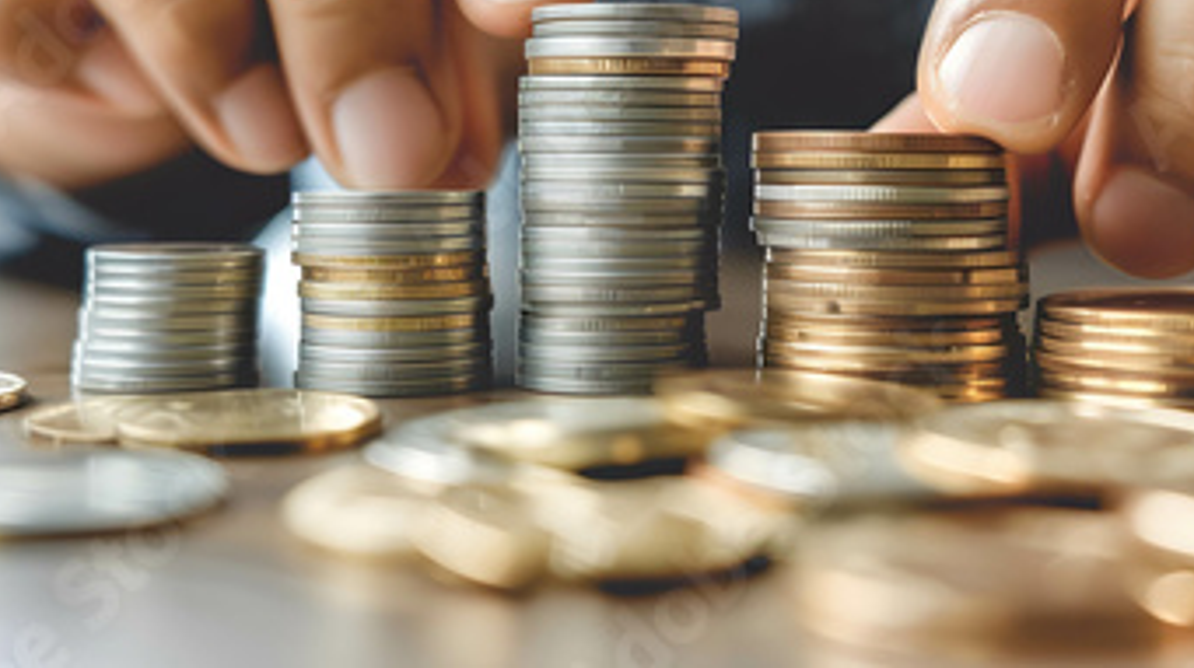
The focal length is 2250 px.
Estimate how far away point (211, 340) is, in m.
0.219
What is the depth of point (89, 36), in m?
0.296
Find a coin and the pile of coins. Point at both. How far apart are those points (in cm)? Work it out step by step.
Coin: at (1080, 445), depth: about 17.3 cm
Pile of coins: at (621, 190), depth: about 21.4 cm
Difference across the image: about 4.0 cm
Depth difference = 21.4 - 17.3 = 4.1 cm
Distance = sqrt(difference across the image^2 + depth difference^2) = sqrt(4.0^2 + 4.1^2) = 5.7 cm
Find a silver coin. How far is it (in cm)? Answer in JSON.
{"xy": [54, 494], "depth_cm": 16.7}
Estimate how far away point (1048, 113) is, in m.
0.207
